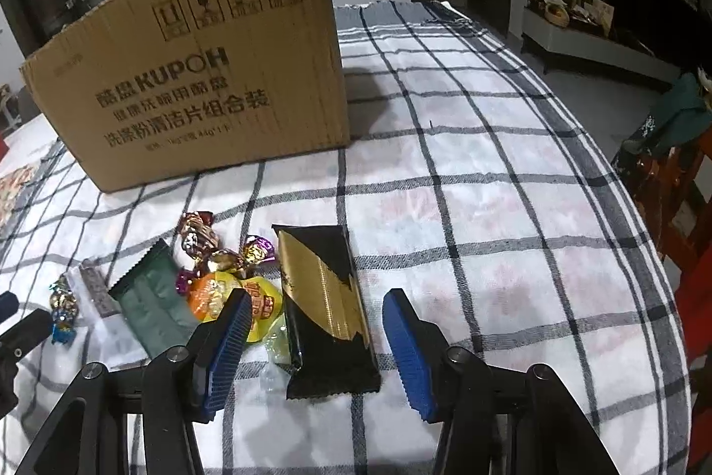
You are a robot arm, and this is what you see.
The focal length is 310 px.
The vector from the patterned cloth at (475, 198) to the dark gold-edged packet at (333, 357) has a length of 12.6cm.
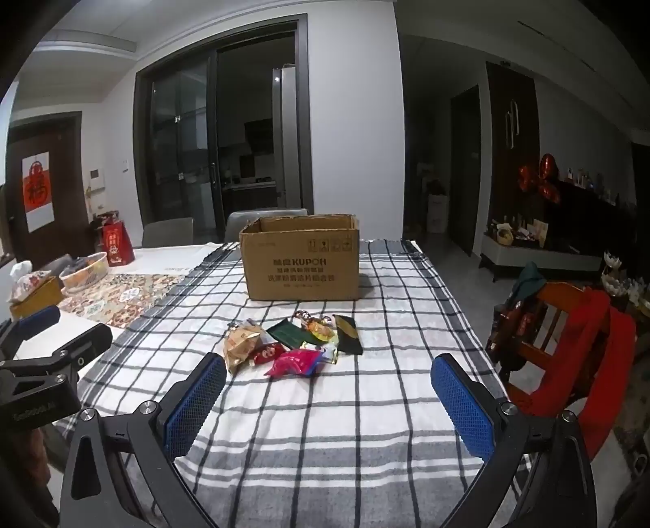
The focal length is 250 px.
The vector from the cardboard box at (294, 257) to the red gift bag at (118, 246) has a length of 88.1cm.
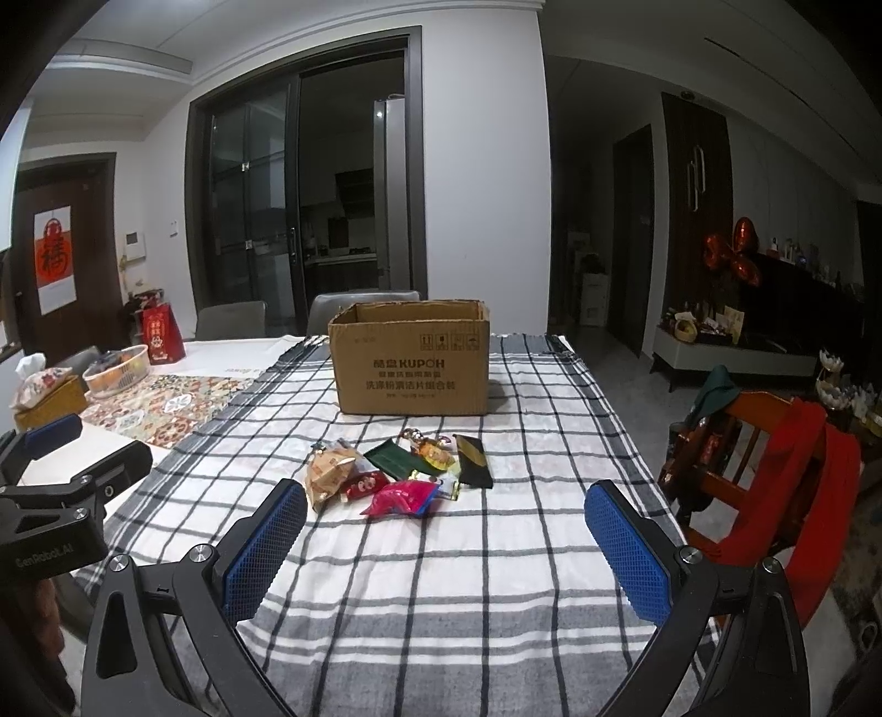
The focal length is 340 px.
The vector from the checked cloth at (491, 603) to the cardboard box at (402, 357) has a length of 34.1cm.
